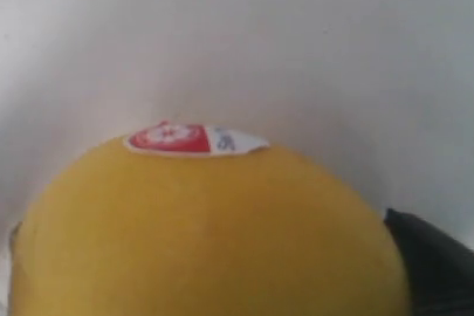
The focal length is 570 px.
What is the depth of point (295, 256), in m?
0.078
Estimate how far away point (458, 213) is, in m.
0.125
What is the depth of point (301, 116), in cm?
12.6
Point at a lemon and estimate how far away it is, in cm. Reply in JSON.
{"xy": [237, 280], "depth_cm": 7.6}
